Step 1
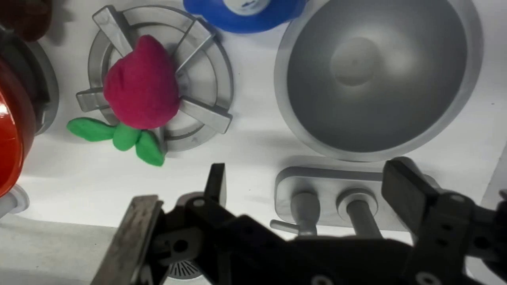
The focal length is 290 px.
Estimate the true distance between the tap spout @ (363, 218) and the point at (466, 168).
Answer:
11.8 cm
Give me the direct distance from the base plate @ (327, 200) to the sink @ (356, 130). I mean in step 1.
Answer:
7.2 cm
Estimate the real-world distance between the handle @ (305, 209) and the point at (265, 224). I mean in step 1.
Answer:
7.7 cm
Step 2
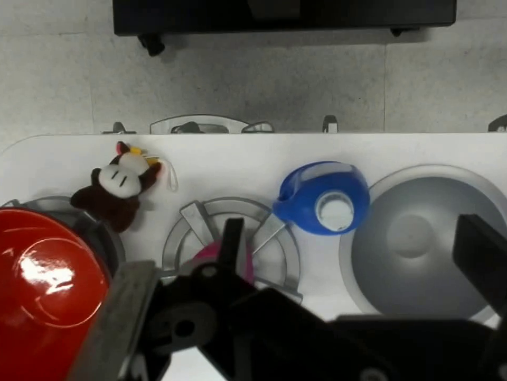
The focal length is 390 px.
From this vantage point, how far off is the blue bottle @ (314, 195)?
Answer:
29.1 cm
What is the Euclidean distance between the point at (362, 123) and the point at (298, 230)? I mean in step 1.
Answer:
11.2 cm
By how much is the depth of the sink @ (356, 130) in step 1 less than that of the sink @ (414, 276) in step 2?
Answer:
8.7 cm
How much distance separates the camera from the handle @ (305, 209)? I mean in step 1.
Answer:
26.3 cm
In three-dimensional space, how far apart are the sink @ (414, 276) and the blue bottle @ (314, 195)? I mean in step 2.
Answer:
14.6 cm
